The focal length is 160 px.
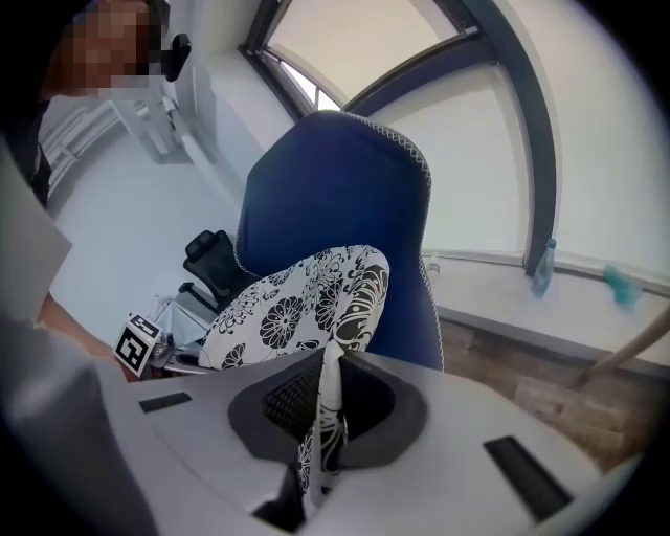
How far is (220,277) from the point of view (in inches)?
47.12

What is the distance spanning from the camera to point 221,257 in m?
1.232

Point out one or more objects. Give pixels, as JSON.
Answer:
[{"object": "cushion", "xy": [305, 305]}, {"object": "blue backrest", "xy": [336, 188]}]

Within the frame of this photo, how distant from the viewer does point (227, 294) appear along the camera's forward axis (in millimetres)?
1198

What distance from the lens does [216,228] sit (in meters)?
1.294

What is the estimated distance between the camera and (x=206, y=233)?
1.188 meters

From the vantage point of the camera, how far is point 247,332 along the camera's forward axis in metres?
0.248
